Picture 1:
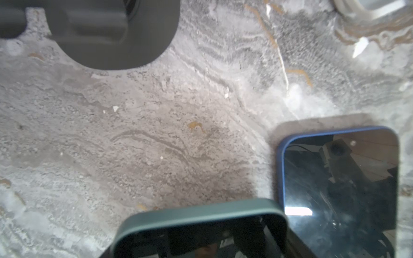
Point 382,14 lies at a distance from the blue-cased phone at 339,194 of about 93 mm.
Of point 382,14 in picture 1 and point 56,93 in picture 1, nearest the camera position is point 382,14 in picture 1.
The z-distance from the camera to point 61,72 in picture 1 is 100 mm.
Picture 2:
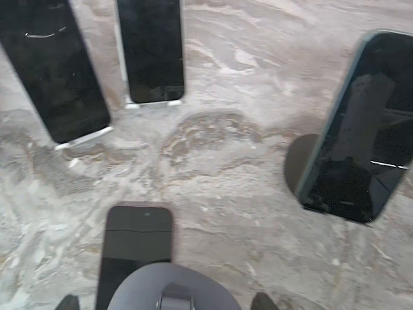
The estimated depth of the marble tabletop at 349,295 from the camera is 285 mm.
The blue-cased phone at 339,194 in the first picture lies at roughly 100 mm from the camera.
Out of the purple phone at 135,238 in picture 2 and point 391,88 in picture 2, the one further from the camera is the purple phone at 135,238 in picture 2.
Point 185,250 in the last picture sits 286 mm from the camera.
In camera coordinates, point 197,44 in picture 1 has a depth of 100 mm.
